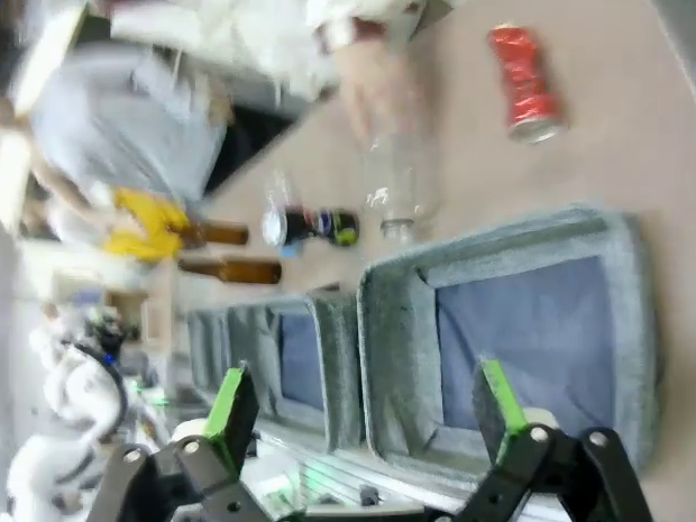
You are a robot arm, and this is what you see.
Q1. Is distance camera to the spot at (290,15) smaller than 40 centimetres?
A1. No.

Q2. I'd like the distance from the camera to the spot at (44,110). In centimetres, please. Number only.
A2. 83.6

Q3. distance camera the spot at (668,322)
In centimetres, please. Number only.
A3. 25.4

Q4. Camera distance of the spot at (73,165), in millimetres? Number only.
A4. 927

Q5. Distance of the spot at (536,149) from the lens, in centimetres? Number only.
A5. 36.8

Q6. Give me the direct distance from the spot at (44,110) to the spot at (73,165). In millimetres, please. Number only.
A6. 185

